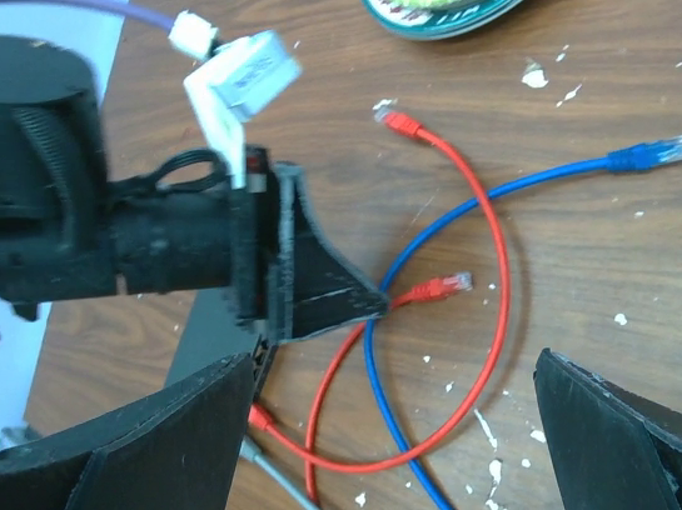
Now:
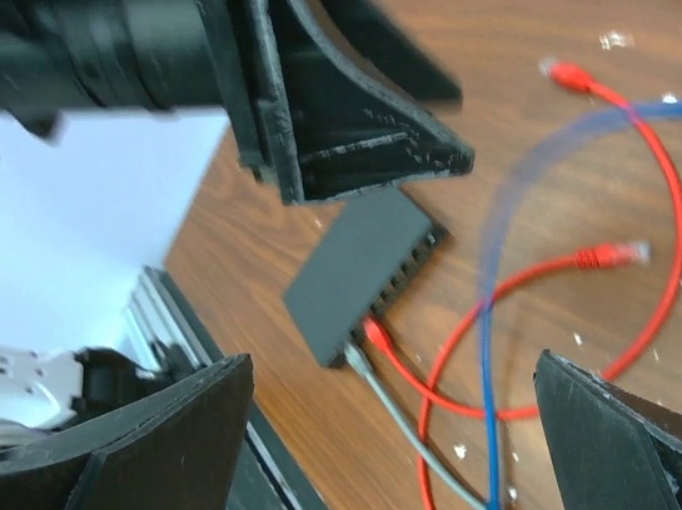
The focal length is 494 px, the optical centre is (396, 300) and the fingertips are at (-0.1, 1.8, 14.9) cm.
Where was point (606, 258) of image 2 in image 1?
[437, 291]
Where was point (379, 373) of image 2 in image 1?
[269, 452]
